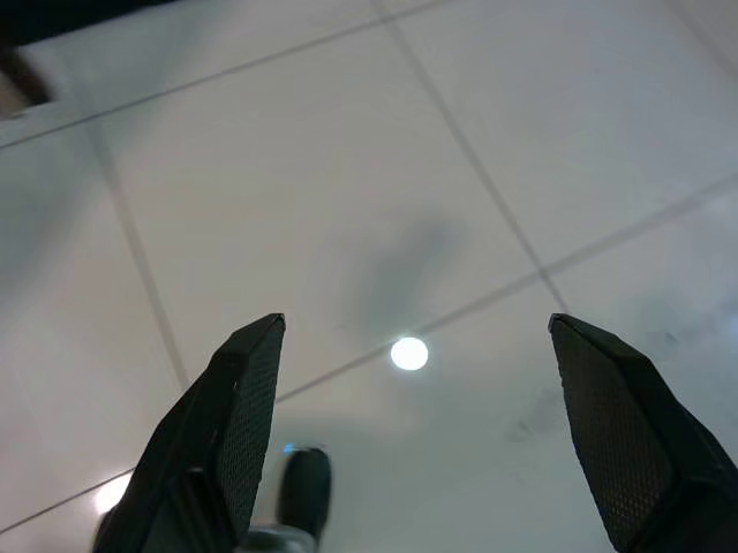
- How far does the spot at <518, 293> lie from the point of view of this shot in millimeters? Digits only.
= 708
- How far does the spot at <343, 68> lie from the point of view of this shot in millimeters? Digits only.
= 845
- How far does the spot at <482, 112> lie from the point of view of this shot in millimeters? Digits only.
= 811
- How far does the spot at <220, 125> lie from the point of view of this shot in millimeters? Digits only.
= 806
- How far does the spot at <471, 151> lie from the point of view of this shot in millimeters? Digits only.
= 786
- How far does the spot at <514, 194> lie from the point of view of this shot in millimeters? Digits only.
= 765
